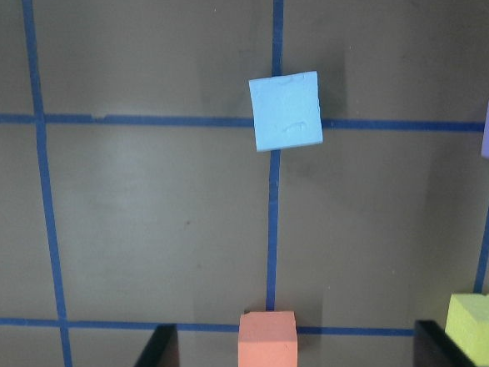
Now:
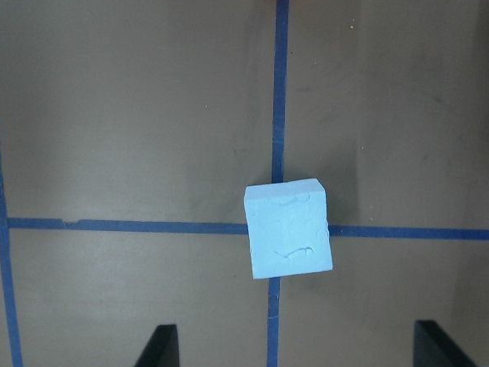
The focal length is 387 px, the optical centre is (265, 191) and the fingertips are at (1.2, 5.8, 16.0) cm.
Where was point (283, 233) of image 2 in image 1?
[281, 109]
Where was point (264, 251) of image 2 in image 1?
[266, 125]
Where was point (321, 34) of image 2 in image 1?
out of view
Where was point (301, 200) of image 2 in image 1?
[296, 80]
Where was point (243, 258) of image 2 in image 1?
[248, 148]
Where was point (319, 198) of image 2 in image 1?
[312, 78]
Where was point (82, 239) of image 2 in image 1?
[109, 133]
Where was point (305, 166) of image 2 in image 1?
[300, 64]
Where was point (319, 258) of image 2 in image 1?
[312, 132]
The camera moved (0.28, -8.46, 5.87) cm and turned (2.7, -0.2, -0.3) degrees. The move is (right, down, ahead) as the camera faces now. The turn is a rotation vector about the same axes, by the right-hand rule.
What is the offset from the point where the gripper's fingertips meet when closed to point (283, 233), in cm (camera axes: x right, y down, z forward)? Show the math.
Match in image 1: (281, 109)
Lens distortion: small
Corrected for the turn = (281, 109) rotated by (-2.7, 0.2, 0.3) degrees = (283, 128)
Shift in y = 128 - 233 = -105 px
Pixels from centre = 128 - 191 = -63 px
Depth = (focal length * move down - pixels from centre * move ahead) / shift = (387 * (-8.46) - (-63) * 5.87) / (-105) = (-3274.02 - (-369.81)) / (-105) = -2904.21 / (-105) = 27.7 cm
Right of the camera = (x - centre x) * depth / focal length = (283 - 265) * 27.7 / 387 = 1.3 cm
Down from the camera = (y - centre y) * depth / focal length = (233 - 191) * 27.7 / 387 = 3.0 cm
From the fingertips = (right, down, depth) - fingertips = (1.3, 3.0, 27.7) - (1.2, 5.8, 16.0) = (0.1, -2.8, 11.7) cm
If I closed now, would that point be between the fingertips? no
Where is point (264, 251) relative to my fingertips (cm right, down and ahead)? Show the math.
Match in image 1: (266, 125)
Lens distortion: small
Corrected for the turn = (266, 125) rotated by (-2.7, 0.2, 0.3) degrees = (268, 144)
Shift in y = 144 - 251 = -107 px
Pixels from centre = 144 - 191 = -47 px
Depth = (focal length * move down - pixels from centre * move ahead) / shift = (387 * (-8.46) - (-47) * 5.87) / (-107) = (-3274.02 - (-275.89)) / (-107) = -2998.13 / (-107) = 28.0 cm
Right of the camera = (x - centre x) * depth / focal length = (264 - 265) * 28.0 / 387 = -0.1 cm
Down from the camera = (y - centre y) * depth / focal length = (251 - 191) * 28.0 / 387 = 4.3 cm
From the fingertips = (right, down, depth) - fingertips = (-0.1, 4.3, 28.0) - (1.2, 5.8, 16.0) = (-1.3, -1.5, 12.0) cm
If I closed now, would that point be between the fingertips? no
